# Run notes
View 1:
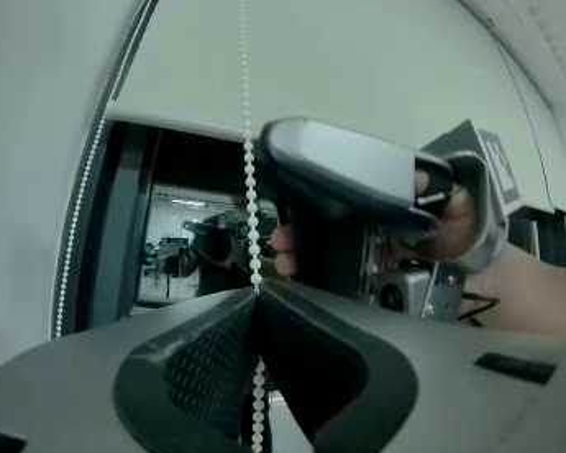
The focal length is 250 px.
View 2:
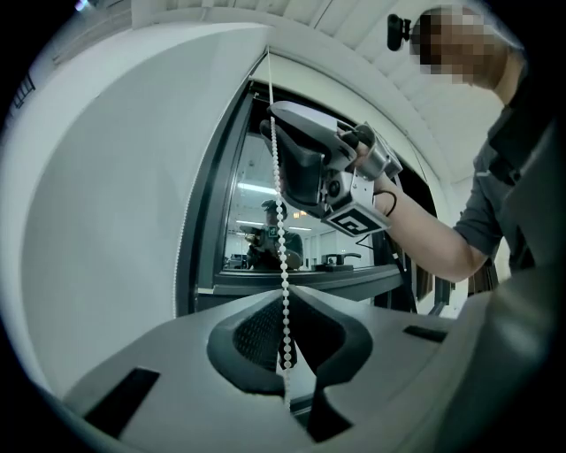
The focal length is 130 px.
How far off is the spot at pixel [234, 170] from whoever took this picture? It's roughly 34.5 cm from the lens.
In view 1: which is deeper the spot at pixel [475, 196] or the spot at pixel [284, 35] The spot at pixel [284, 35].
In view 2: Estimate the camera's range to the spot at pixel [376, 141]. I'd say 11.9 cm.
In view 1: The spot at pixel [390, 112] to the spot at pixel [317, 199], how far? Close to 33.9 cm.
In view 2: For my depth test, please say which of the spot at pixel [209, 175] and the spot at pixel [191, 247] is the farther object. Farther: the spot at pixel [209, 175]
